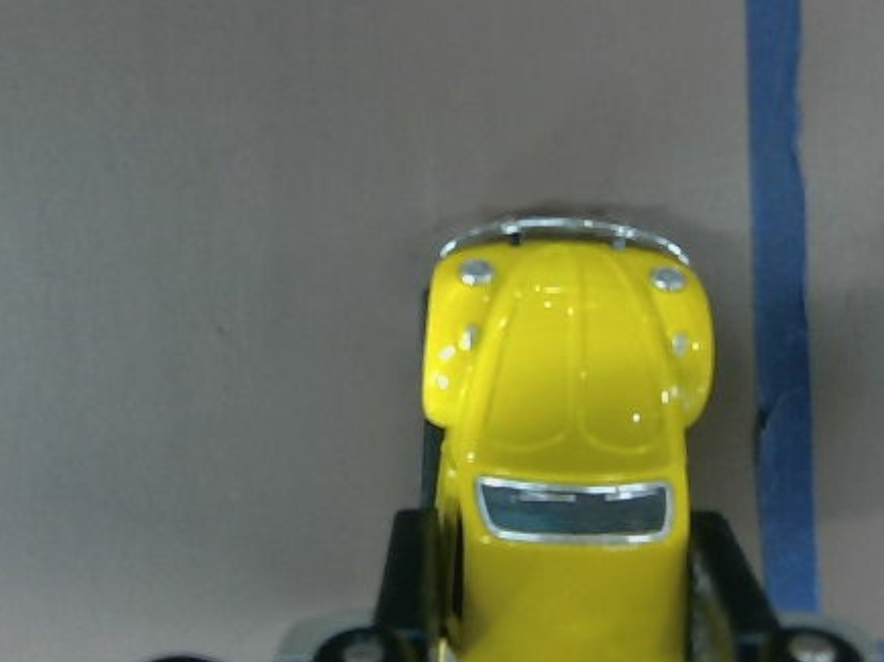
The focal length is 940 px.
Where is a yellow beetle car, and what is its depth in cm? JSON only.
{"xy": [567, 333], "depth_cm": 14.6}
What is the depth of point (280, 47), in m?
0.167
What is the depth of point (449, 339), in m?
0.150
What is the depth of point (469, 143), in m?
0.170
